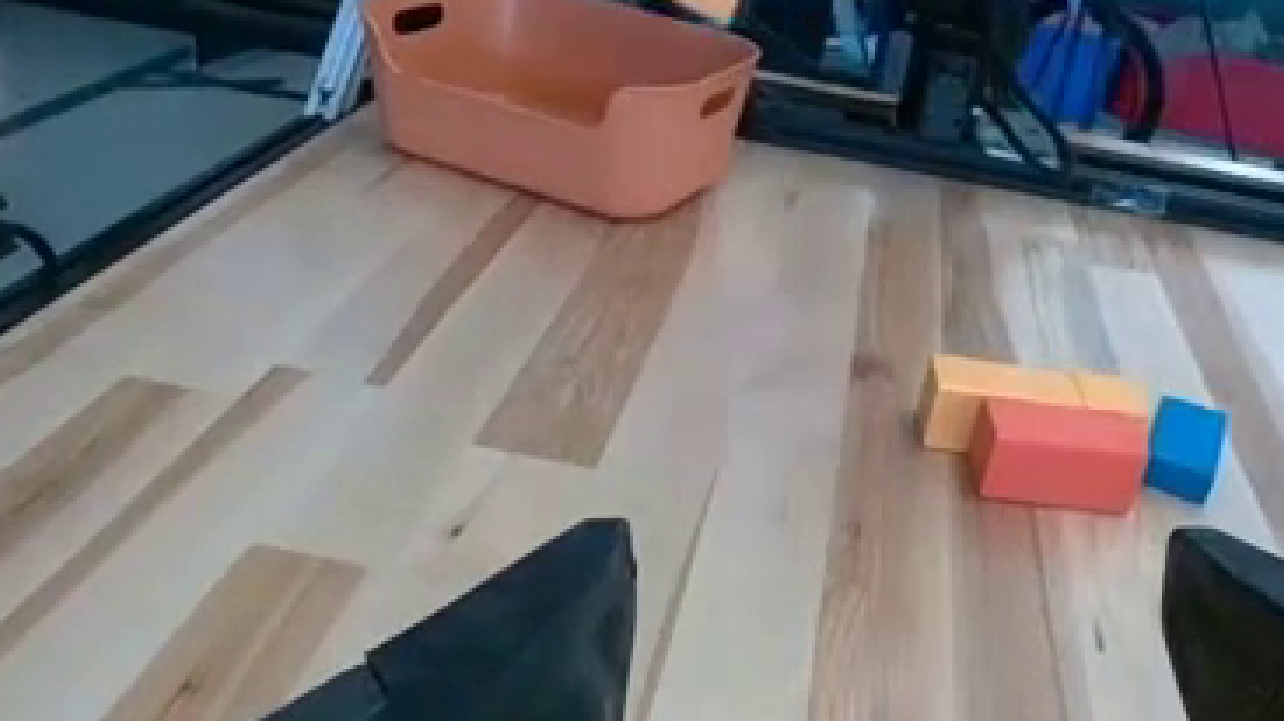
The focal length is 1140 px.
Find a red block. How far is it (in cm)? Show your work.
Location: (1058, 456)
Endpoints: (974, 446), (1144, 466)
Apparent size = √((1144 − 974)² + (466 − 446)²) = 171 px
Physical size ≈ 6.6 cm
Depth = focal length × physical size / apparent size = 1140 × 6.6 / 171 = 44.0 cm
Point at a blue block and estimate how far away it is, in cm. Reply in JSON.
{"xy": [1191, 425], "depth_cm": 48.3}
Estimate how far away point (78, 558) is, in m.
0.33
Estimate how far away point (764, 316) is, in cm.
54.6
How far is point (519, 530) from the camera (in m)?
0.38
